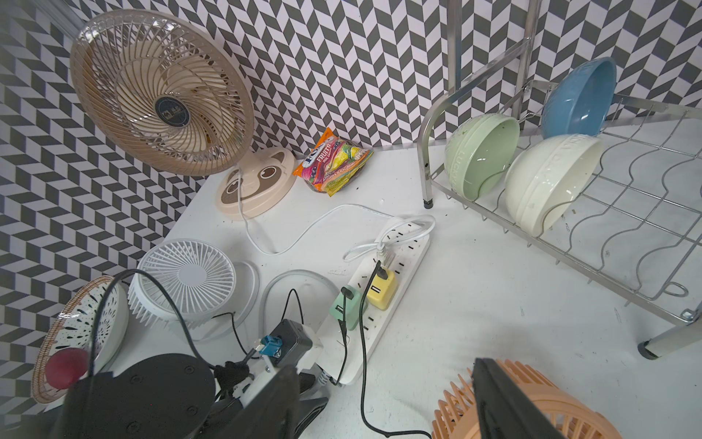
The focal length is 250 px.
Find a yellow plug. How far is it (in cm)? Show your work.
Pixel: (381, 291)
Opposite edges: (374, 305), (391, 271)
Size in the image = √((391 - 374)² + (305 - 271)²) = 38 px
Real size ≈ 4.8 cm
Depth = focal length × real size / size in the image = 250 × 4.8 / 38 = 31.6 cm
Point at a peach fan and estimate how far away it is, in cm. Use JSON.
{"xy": [576, 414], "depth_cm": 17.8}
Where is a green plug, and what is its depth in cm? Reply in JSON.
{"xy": [351, 307], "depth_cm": 33.9}
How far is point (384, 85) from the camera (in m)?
0.468
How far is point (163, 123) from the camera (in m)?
0.441
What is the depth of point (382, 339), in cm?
33.1
